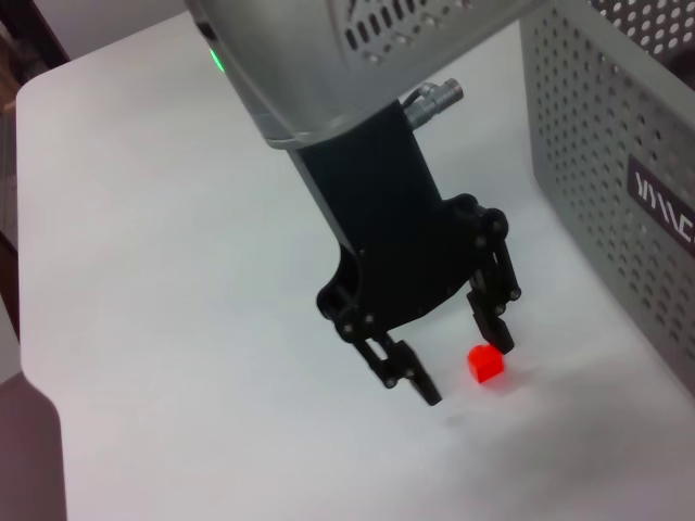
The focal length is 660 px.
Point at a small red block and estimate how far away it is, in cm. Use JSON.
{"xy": [487, 363], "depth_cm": 33.6}
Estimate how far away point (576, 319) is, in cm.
35.5
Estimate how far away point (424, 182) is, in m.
0.222
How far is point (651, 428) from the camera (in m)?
0.310
